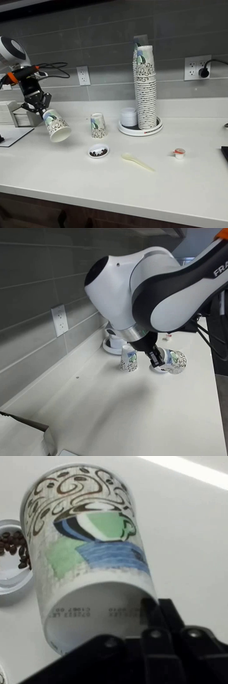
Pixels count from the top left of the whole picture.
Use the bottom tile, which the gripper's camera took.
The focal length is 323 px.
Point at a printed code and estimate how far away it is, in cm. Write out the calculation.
Pixel: (71, 611)
Endpoints: (51, 613), (89, 611)
Apparent span = √((89 − 51)² + (613 − 611)²) = 38 px
True span ≈ 2.0 cm
Distance = focal length × true span ÷ apparent span = 323 × 2.0 ÷ 38 = 17.0 cm
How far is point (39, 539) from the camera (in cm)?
18.6
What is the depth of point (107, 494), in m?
0.20
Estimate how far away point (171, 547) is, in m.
0.35
